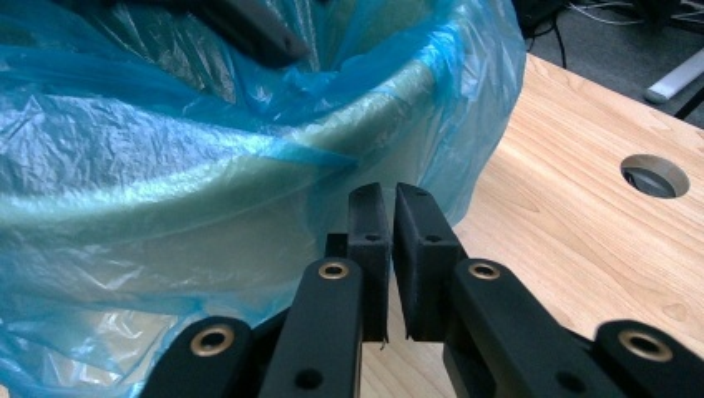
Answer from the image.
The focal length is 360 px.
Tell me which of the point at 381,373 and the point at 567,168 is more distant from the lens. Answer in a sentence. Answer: Between the point at 567,168 and the point at 381,373, the one that lies farther from the camera is the point at 567,168.
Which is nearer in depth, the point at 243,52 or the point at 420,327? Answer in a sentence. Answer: Comparing how far the point at 243,52 and the point at 420,327 are from the camera, the nearer is the point at 420,327.
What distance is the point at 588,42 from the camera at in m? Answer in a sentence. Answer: The z-distance from the camera to the point at 588,42 is 1.459 m.
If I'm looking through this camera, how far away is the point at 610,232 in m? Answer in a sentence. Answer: Judging by eye, the point at 610,232 is 0.276 m from the camera.
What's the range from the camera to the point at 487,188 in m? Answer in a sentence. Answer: The picture puts the point at 487,188 at a depth of 0.310 m.
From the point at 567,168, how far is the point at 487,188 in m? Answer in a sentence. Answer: The point at 567,168 and the point at 487,188 are 0.076 m apart.
